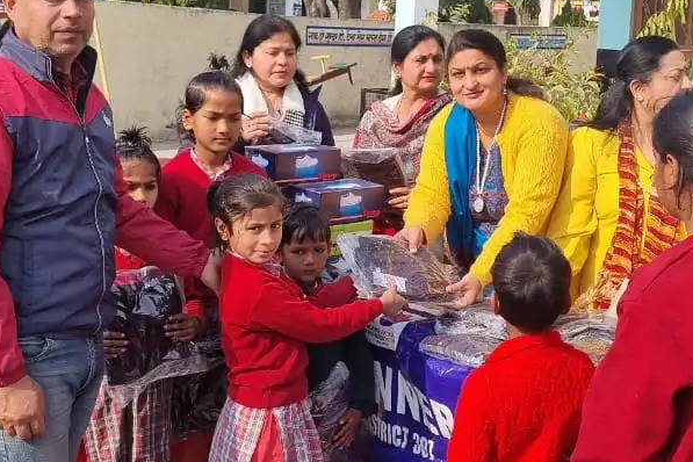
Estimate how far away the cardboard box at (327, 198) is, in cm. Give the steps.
Edge pixels: (286, 197), (384, 189)
Actual span ≈ 33.8 cm
Span in the image = √((384 − 286)² + (197 − 189)²) = 98 px
Focal length ≈ 1060 px
Distance from the camera = focal length × actual span ÷ span in the image = 1060 × 33.8 ÷ 98 = 365.6 cm
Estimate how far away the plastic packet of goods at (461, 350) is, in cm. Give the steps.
Edge pixels: (420, 345), (491, 352)
Actual span ≈ 19.2 cm
Span in the image = √((491 − 420)² + (352 − 345)²) = 71 px
Distance from the camera = focal length × actual span ÷ span in the image = 1060 × 19.2 ÷ 71 = 286.6 cm
